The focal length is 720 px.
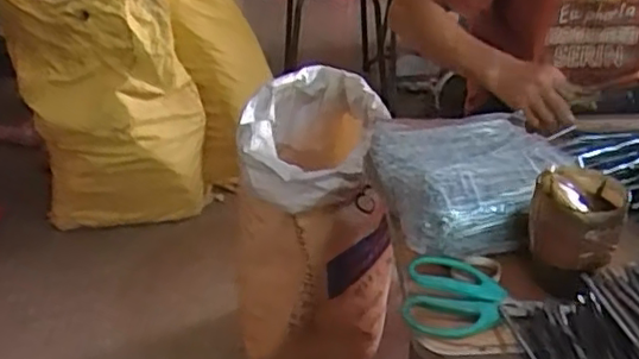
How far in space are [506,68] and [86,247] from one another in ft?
4.271

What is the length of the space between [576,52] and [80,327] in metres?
1.208

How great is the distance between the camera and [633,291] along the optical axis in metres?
0.607

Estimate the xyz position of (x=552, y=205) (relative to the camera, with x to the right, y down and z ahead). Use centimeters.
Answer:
(21.9, 2.4, 66.6)

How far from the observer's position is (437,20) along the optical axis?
1.107 meters

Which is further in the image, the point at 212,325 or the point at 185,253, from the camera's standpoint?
the point at 185,253

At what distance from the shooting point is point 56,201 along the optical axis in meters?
1.807

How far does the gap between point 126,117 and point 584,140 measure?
1070 millimetres

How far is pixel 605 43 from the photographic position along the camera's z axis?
3.841 ft

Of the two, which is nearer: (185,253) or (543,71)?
(543,71)

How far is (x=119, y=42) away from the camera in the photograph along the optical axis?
1610 millimetres

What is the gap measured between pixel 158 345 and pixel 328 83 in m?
0.679

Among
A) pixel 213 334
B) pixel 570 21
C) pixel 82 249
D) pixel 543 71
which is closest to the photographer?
pixel 543 71

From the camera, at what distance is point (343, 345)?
1292 mm

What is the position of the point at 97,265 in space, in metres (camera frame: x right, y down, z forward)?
(-0.550, 0.215, 1.847)

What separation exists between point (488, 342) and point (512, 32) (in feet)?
2.043

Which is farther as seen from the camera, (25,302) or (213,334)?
(25,302)

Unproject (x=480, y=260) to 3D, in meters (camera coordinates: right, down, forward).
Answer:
(0.165, 0.084, 0.731)

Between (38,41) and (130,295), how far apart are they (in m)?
0.607

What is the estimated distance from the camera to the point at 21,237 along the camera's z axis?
1.940m

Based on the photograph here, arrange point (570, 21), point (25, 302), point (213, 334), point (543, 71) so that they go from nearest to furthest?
1. point (543, 71)
2. point (570, 21)
3. point (213, 334)
4. point (25, 302)

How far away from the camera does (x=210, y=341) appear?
1542mm

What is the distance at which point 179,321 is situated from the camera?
1.645 meters
